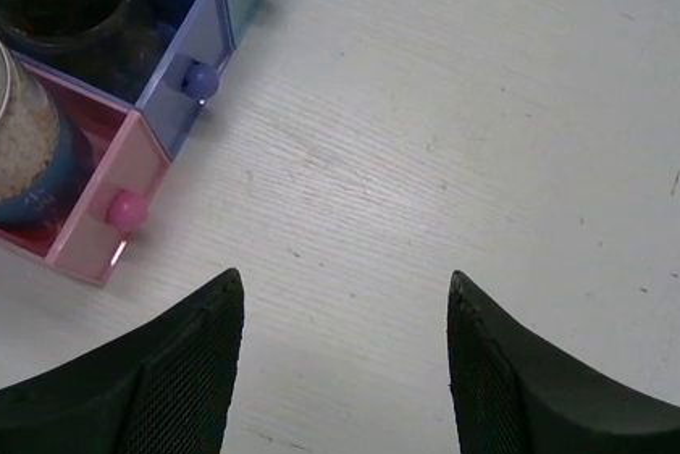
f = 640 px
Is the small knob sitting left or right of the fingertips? left
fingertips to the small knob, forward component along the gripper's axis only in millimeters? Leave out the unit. 107
